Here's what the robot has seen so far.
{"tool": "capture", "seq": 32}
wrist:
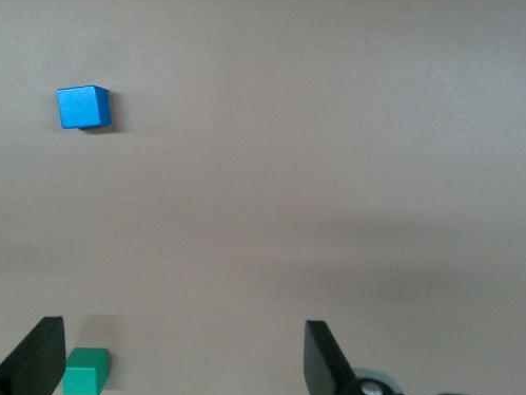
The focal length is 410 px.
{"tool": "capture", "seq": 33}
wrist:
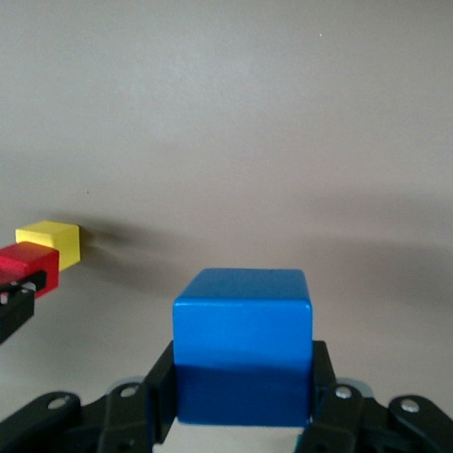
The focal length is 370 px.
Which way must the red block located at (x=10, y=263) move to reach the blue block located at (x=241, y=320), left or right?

right

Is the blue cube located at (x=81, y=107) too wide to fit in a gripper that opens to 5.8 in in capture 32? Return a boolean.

false

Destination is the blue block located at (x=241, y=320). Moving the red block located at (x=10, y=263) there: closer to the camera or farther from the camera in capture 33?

closer

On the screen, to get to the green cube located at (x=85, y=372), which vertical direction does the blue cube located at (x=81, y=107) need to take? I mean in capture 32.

down

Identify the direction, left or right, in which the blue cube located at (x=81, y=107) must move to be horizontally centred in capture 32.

right

